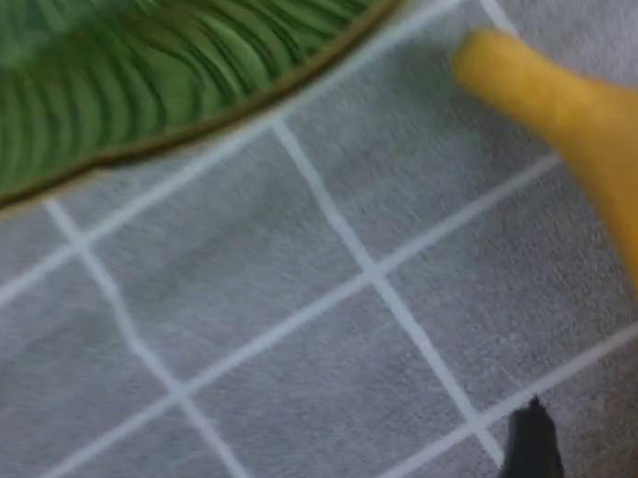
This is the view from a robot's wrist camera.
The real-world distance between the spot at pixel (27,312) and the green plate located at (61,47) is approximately 56 millimetres.
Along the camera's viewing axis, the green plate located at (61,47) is 180 millimetres out.
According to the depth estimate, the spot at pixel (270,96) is 173 millimetres from the camera.
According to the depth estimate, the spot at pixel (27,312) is 189 millimetres from the camera.
